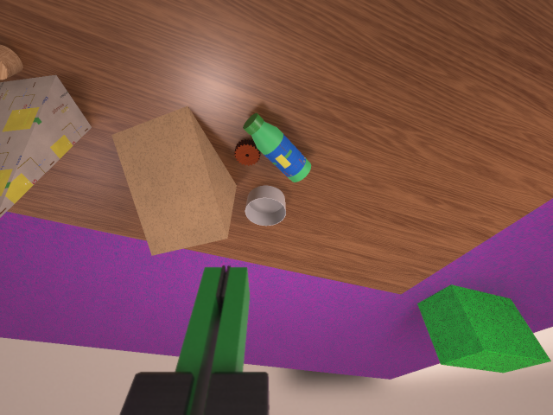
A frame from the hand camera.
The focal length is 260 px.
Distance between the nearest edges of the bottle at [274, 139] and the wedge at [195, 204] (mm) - 70 mm
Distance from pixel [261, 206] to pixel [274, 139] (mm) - 181 mm
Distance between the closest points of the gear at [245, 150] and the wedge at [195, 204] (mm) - 32 mm
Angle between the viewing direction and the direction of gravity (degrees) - 46°
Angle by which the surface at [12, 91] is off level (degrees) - 69°
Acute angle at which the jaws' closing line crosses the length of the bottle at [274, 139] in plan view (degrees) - 49°
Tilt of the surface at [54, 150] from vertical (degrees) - 0°
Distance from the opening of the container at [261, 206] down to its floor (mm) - 33 mm
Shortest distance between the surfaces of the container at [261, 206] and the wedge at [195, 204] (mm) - 28 mm
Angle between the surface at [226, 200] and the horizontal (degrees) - 90°
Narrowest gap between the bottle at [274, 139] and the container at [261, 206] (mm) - 47 mm
